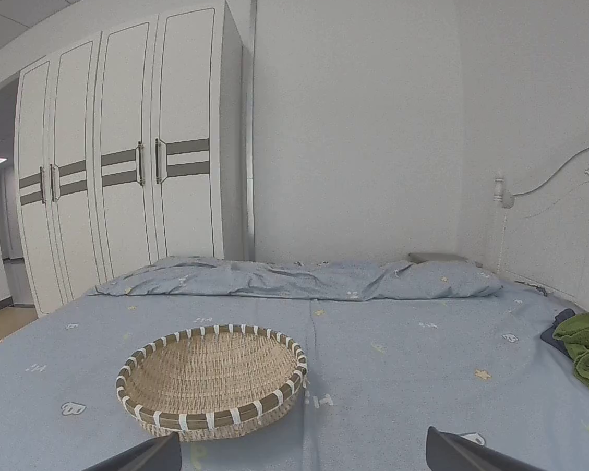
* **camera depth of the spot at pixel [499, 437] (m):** 0.243
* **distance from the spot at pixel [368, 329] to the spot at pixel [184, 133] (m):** 1.345
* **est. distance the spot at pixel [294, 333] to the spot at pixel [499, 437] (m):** 0.468
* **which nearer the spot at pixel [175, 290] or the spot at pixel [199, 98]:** spot at pixel [175, 290]
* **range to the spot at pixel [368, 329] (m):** 0.622
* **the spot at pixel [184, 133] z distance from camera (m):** 1.402
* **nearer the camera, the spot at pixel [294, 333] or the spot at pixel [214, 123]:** spot at pixel [294, 333]
